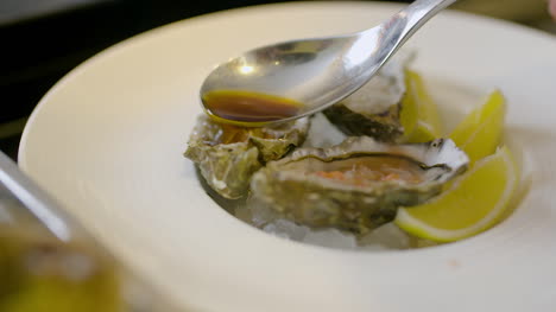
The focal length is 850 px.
Query: Are the camera and the raw oyster located at column 355, row 182 less than 260 mm apart?
A. Yes B. No
Result: B
Query: Tell me the distance from the camera to the lemon wedge located at column 466, row 202.
A. 251 mm B. 354 mm C. 178 mm
Result: B
Query: Is the camera more than 180 mm away from the surface at column 166, row 261?
A. No B. Yes
Result: B
Query: Estimate how far from the lens the surface at column 383, row 106 is.
A. 200 mm B. 840 mm C. 410 mm
Result: C
Query: Can you tell how far the surface at column 170, row 154 is from the camera?
A. 609 mm B. 373 mm
Result: B
